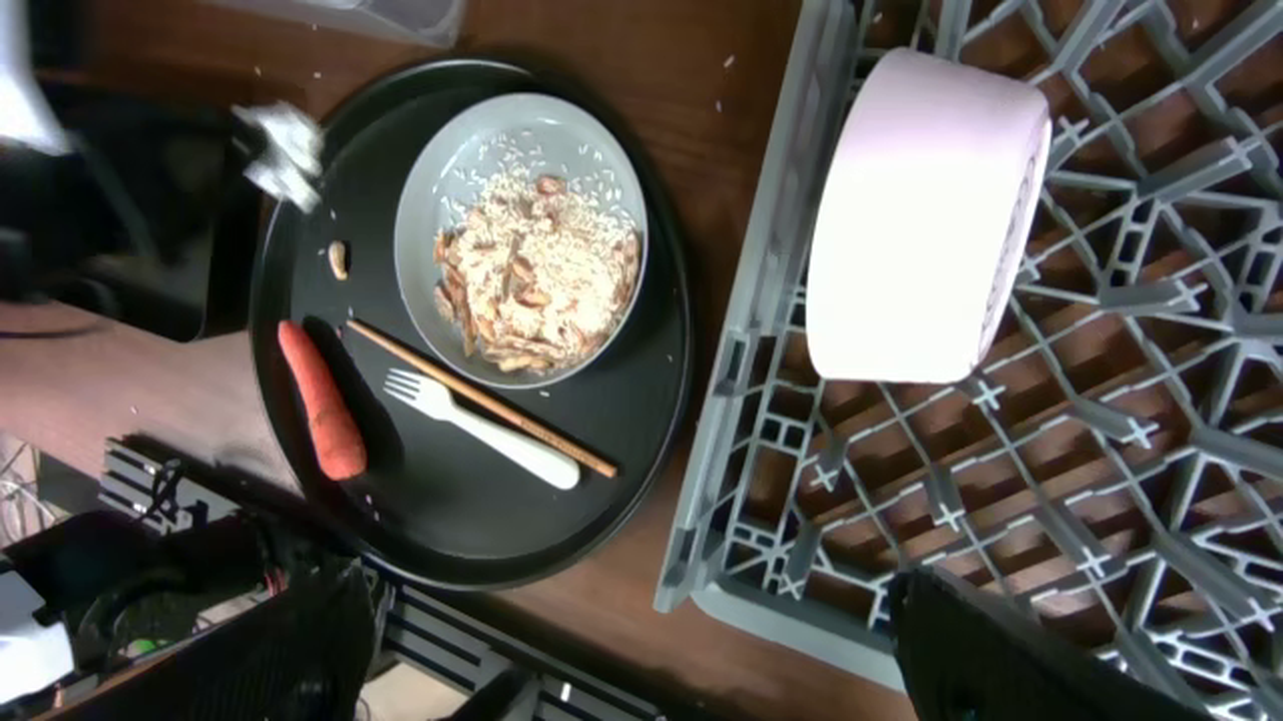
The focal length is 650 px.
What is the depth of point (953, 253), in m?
0.188
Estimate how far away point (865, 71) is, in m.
0.345
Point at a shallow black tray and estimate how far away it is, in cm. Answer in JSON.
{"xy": [448, 511], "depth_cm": 47.2}
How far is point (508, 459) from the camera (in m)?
0.450
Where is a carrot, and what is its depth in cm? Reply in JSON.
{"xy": [335, 437], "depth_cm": 47.5}
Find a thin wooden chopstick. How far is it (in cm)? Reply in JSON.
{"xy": [474, 393], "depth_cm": 45.3}
